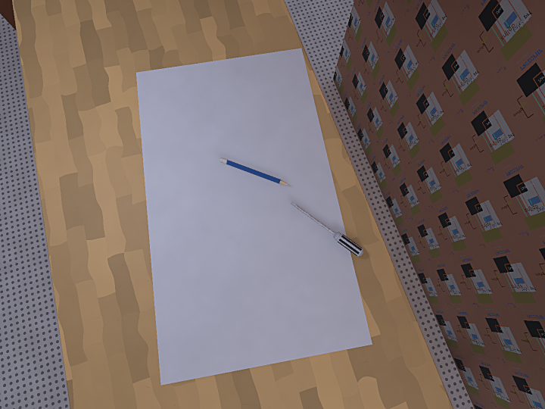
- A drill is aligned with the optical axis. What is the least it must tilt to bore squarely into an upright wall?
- ~74 deg
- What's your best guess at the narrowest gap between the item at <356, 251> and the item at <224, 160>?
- ~0.028 m
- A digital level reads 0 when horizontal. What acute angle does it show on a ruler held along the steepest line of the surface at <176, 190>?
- ~0 deg
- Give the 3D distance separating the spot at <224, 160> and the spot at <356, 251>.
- ~0.257 m
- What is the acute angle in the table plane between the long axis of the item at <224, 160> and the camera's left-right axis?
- ~21 deg
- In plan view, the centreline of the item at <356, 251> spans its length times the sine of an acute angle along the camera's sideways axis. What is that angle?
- ~53 deg
